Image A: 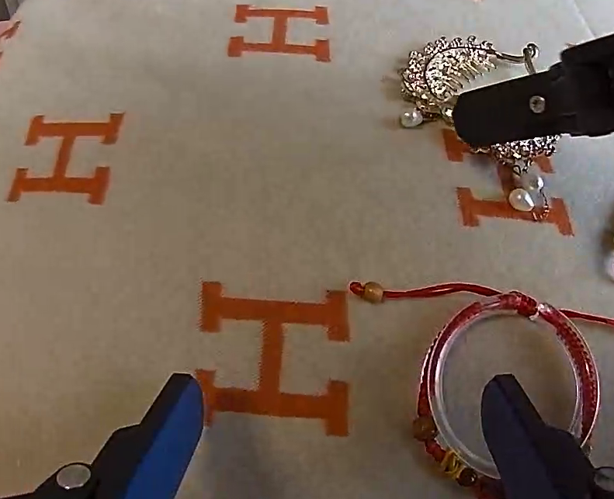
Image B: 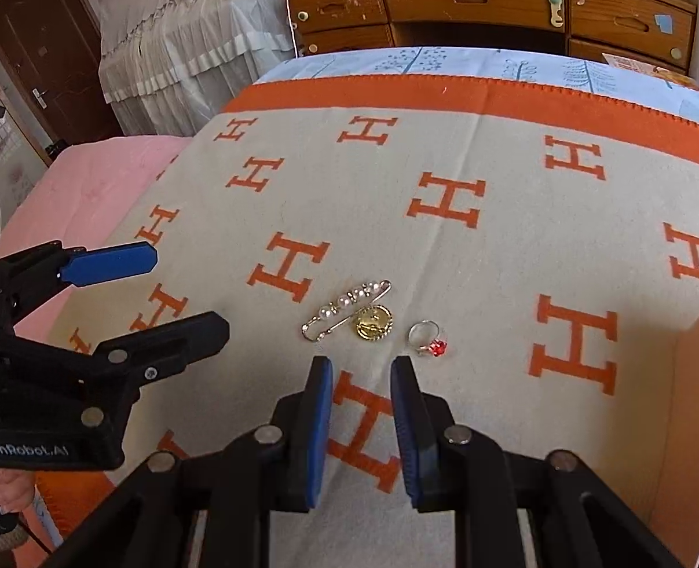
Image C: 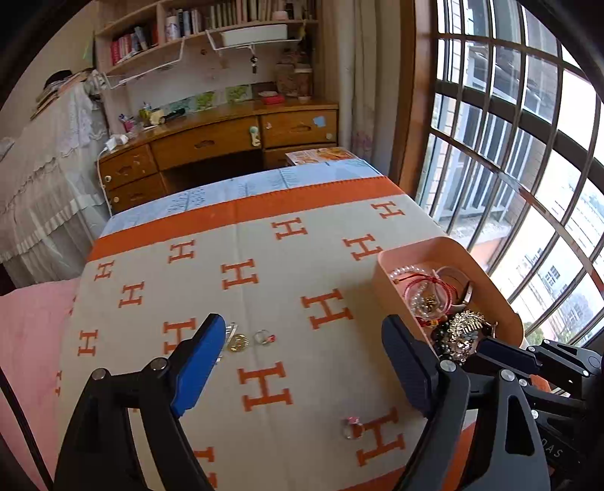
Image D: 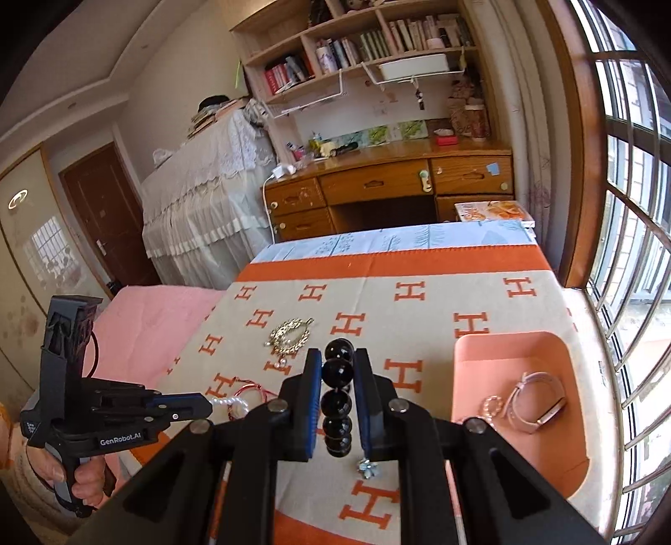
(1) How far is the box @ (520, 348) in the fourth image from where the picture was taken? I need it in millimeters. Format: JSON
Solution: {"answer_mm": 221}
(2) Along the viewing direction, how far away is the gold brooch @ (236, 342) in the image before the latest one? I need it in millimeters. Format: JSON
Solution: {"answer_mm": 228}
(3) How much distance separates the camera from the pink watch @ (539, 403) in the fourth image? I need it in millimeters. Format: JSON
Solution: {"answer_mm": 181}
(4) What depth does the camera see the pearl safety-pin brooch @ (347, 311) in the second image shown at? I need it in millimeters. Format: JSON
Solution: {"answer_mm": 192}
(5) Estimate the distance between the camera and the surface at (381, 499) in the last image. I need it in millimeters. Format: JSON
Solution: {"answer_mm": 173}
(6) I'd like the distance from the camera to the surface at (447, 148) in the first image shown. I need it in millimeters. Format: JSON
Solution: {"answer_mm": 175}
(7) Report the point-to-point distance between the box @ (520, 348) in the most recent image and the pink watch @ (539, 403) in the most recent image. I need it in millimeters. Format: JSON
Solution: {"answer_mm": 66}
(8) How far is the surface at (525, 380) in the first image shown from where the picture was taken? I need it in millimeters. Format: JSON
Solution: {"answer_mm": 135}
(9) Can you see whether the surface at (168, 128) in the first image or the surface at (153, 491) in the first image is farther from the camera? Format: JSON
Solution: {"answer": "surface at (168, 128) in the first image"}
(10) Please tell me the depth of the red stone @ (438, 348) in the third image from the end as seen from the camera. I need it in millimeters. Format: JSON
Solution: {"answer_mm": 162}
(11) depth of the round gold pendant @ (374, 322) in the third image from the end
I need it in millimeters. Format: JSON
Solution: {"answer_mm": 182}
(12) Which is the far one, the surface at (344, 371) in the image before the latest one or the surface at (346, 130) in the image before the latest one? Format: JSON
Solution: {"answer": "surface at (346, 130) in the image before the latest one"}
